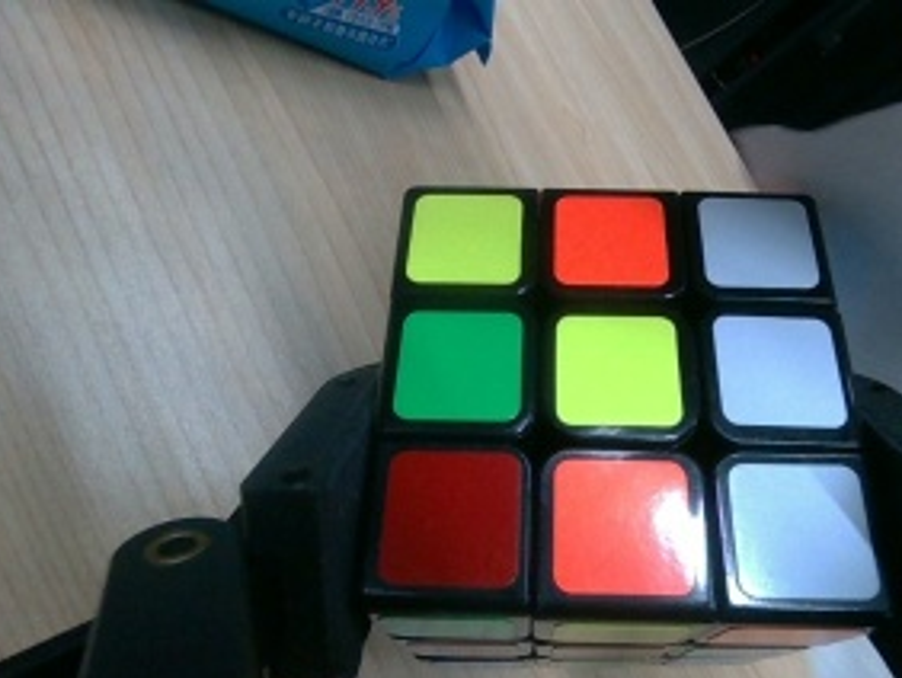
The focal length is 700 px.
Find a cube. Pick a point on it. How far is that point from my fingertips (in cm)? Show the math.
Where the fingertips would meet: at (584, 423), depth: about 11.2 cm
Cube: at (615, 404), depth: about 7.1 cm
Forward = object depth - fingertip depth = 7.1 - 11.2 = -4.1 cm
Right of the fingertips: about 0.0 cm
Down from the fingertips: about -0.4 cm
Distance = sqrt(forward^2 + right^2 + down^2) = sqrt((-4.1)^2 + 0.0^2 + (-0.4)^2) = 4.1 cm
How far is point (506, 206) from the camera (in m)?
0.083
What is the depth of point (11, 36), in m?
0.151
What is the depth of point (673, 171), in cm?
37.7
